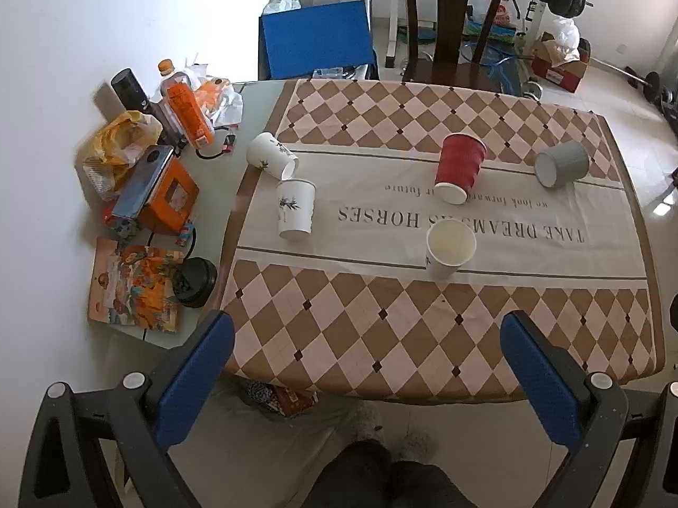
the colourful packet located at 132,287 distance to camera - 45.2 centimeters.
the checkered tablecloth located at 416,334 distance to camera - 46.6 centimeters.
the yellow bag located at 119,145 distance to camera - 47.1 centimeters.
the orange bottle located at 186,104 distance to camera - 55.8 centimeters.
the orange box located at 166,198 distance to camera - 50.5 centimeters.
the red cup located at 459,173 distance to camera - 53.8 centimeters.
